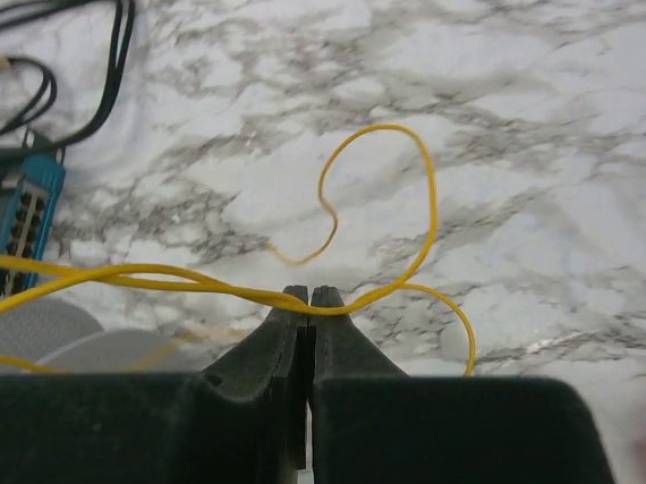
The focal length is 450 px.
What distance separates the surface at x=622, y=152 from the camera?
Options: 13.1 centimeters | 8.5 centimeters | 20.1 centimeters | 30.9 centimeters
30.9 centimeters

Need depth of the surface at x=226, y=317 from the camera.
Options: 33.9 centimeters | 8.4 centimeters | 16.9 centimeters | 68.1 centimeters
33.9 centimeters

Nearer to camera: the surface at x=160, y=70, or the surface at x=365, y=212?
Options: the surface at x=160, y=70 | the surface at x=365, y=212
the surface at x=365, y=212

At what distance from the camera does the surface at x=234, y=68 appear?
Options: 22.7 centimeters | 40.2 centimeters
40.2 centimeters

What's the depth of the surface at x=366, y=344 in this frame?
Options: 5.6 centimeters | 15.7 centimeters | 9.4 centimeters | 26.1 centimeters
9.4 centimeters

How far is the surface at x=365, y=212 from the surface at x=160, y=70?
Options: 12.6 centimeters | 92.9 centimeters | 24.6 centimeters | 47.8 centimeters
24.6 centimeters

